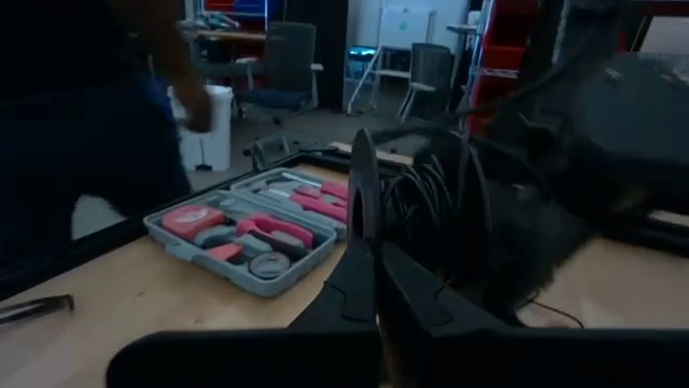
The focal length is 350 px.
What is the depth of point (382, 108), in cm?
438.2
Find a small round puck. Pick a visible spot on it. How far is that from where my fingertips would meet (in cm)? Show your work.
Where the fingertips would meet: at (379, 257), depth ≈ 11.0 cm
Small round puck: at (269, 264), depth ≈ 35.1 cm
Forward = object depth - fingertip depth = 35.1 - 11.0 = 24.1 cm
Right of the fingertips ≈ -8.8 cm
Down from the fingertips ≈ 4.9 cm
Distance = √(forward² + right² + down²) = √(24.1² + (-8.8)² + 4.9²) = 26.1 cm
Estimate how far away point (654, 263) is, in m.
0.448
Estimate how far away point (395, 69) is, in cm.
432.6
